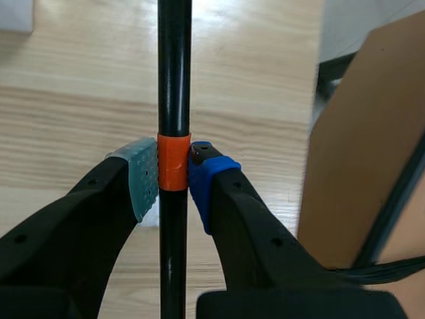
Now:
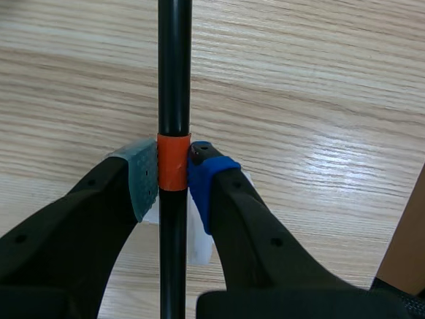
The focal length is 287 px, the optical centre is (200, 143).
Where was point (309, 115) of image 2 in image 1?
[218, 126]
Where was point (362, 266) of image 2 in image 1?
hidden
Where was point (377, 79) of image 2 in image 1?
[259, 99]
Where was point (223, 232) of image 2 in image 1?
on the gripper
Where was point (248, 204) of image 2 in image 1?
on the gripper
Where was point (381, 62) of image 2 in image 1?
[259, 88]
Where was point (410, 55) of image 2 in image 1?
[276, 84]
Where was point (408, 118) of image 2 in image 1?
[285, 125]
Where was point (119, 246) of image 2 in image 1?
on the gripper
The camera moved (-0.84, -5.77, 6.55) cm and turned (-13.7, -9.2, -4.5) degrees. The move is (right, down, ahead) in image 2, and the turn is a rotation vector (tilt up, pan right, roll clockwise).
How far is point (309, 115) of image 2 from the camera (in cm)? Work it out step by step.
Match in image 1: (218, 126)
Lens distortion: small
Corrected for the turn = (218, 126) rotated by (13.7, 9.2, 4.5) degrees = (271, 57)
Disparity in y = 57 - 115 = -58 px
Pixels from centre = 57 - 143 = -86 px
Depth = (focal length · move down - pixels from centre · move ahead) / disparity = (287 · (-5.77) - (-86) · 6.55) / (-58) = (-1655.99 - (-563.3)) / (-58) = -1092.69 / (-58) = 18.8 cm
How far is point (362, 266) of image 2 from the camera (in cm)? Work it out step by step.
Match in image 1: hidden, so can't triangulate
Depth by eye ≈ 22.9 cm
